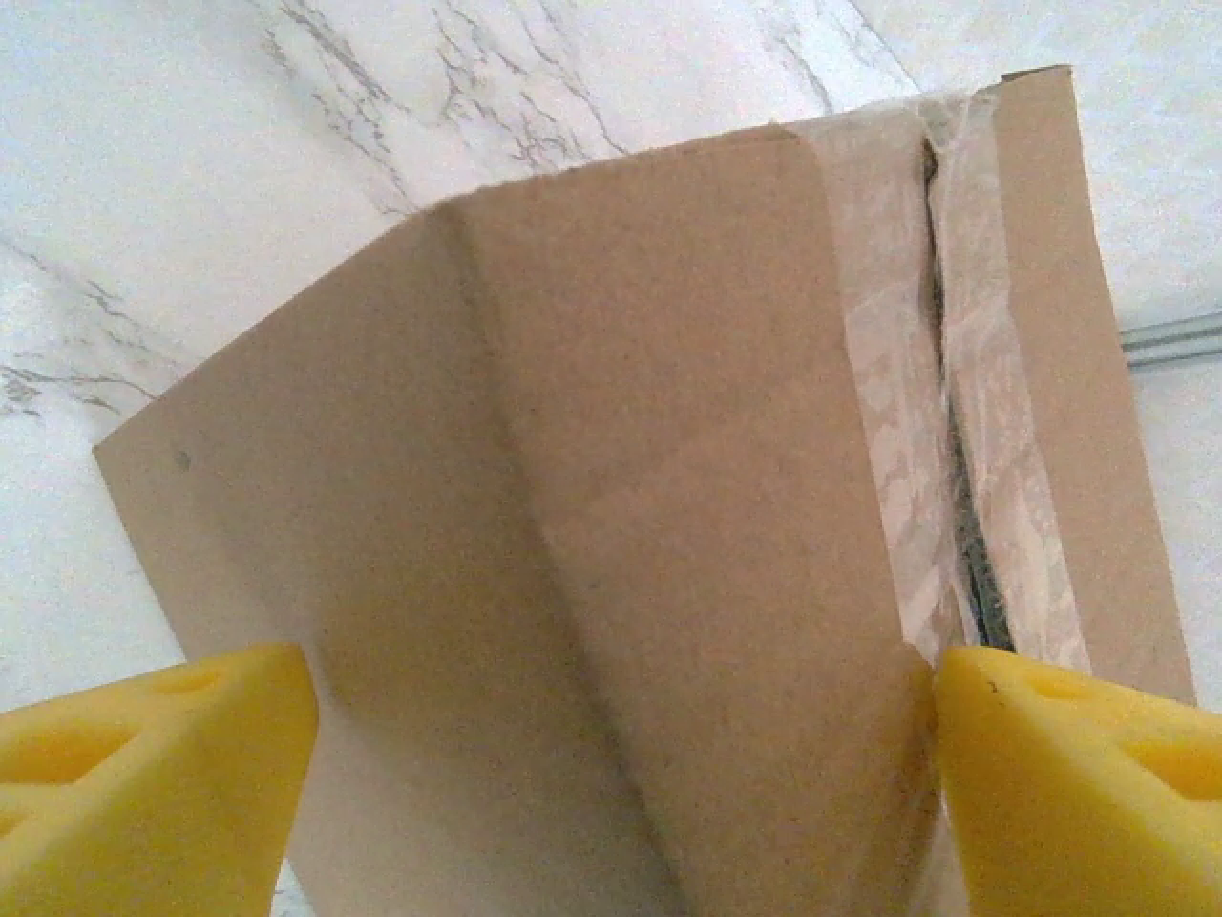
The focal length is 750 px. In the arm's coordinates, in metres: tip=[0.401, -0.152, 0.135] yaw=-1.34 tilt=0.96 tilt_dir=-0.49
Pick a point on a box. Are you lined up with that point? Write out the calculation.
Box: pixel (631, 440)
Spot straight below the gripper: (615, 688)
Offset right in the picture ≈ -0.024 m, after correcting for the viewing angle (in raw pixels, the point is right of the landing spot)
Offset up in the picture ≈ 0.026 m
Picture right, in the arm's axes = (cos(yaw), sin(yaw)) = (cos(-1.34), sin(-1.34)) = (0.229, -0.973)
Picture up, in the arm's axes = (-sin(yaw), cos(yaw)) = (0.973, 0.229)
Move = offset right × picture right + offset up × picture up = -0.024 × (0.229, -0.973) + 0.026 × (0.973, 0.229) = (0.020, 0.029) m
Target = tip + move = (0.401, -0.152) + (0.020, 0.029) = (0.421, -0.123) m
Distance to move = √(0.020² + 0.029²) = 0.035 m
Lined up (within 0.02 m)? 0.035 ≥ 0.02, so no
